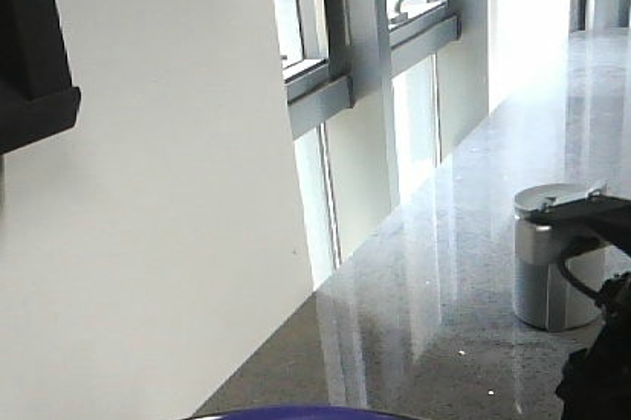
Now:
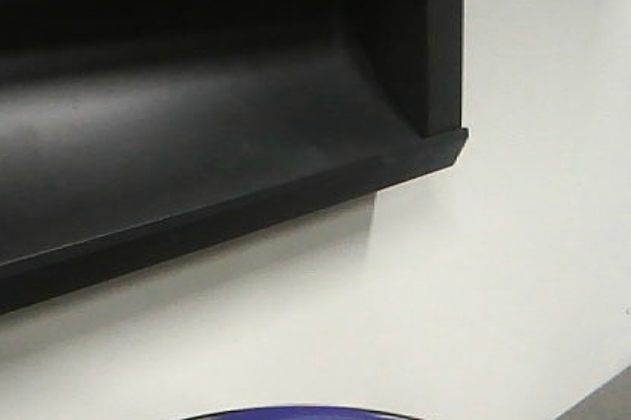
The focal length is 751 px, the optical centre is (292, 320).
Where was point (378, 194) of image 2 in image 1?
[4, 161]
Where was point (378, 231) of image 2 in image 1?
[12, 202]
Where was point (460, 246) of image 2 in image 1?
[112, 209]
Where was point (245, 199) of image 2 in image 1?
out of view
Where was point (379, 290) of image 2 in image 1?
[27, 266]
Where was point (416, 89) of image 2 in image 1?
[10, 47]
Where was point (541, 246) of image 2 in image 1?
[199, 200]
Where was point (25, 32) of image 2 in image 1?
out of view
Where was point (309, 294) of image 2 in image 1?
out of view
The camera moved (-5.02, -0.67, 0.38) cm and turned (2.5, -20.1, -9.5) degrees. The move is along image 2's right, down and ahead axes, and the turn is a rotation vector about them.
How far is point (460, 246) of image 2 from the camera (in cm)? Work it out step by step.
Same point in image 1: (112, 209)
Lens distortion: small
Without the rotation = (112, 209) rotated by (-2.5, 20.1, 9.5) degrees = (396, 238)
Shift in x = 396 - 460 = -64 px
Pixels from centre = 396 - 292 = 104 px
Depth = (focal length · move right - pixels from centre · move ahead) / shift = (751 · (-5.02) - 104 · 0.38) / (-64) = (-3770.02 - 39.52) / (-64) = -3809.54 / (-64) = 59.5 cm
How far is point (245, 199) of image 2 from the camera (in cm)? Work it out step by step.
Same point in image 1: out of view, so can't triangulate
Depth ≈ 37.9 cm
